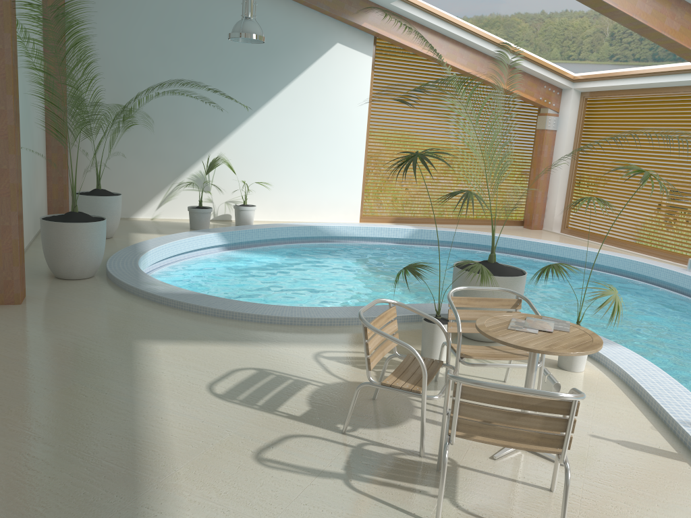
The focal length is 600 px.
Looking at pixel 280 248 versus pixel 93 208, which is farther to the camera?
pixel 280 248

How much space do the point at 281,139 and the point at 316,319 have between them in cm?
653

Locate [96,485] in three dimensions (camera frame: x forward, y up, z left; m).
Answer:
(2.88, -1.09, 1.19)

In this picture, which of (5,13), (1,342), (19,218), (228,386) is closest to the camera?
(228,386)

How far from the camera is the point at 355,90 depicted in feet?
38.1

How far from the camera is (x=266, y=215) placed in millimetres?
11533

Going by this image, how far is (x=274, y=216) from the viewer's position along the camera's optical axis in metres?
11.6

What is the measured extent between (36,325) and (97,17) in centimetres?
681

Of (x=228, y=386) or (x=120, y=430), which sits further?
(x=228, y=386)

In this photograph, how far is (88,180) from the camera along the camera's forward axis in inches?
407

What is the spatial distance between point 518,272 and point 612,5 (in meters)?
3.75

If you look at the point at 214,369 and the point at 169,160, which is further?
the point at 169,160

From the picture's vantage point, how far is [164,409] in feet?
12.1

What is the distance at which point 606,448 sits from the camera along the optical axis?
3.62m

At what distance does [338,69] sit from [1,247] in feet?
24.9

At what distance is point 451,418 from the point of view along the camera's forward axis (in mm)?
2773

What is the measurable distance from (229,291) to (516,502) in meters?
5.08

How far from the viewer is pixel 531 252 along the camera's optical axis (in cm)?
1131

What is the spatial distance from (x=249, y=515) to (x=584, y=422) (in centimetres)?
235

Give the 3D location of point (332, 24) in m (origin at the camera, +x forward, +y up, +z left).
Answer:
(11.19, 4.38, 0.25)

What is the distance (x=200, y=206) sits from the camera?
399 inches

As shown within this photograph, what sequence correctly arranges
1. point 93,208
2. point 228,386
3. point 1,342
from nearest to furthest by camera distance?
point 228,386 → point 1,342 → point 93,208

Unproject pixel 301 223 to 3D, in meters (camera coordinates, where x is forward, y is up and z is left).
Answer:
(11.16, 0.66, 0.82)
